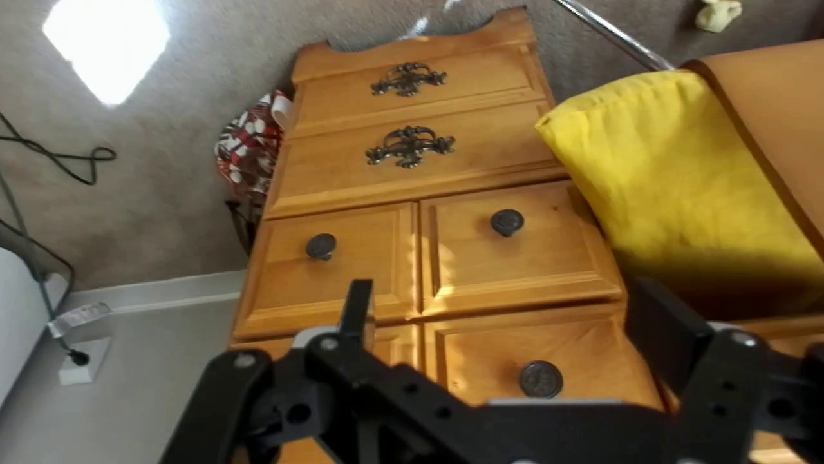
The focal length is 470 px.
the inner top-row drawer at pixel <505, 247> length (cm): 34.9
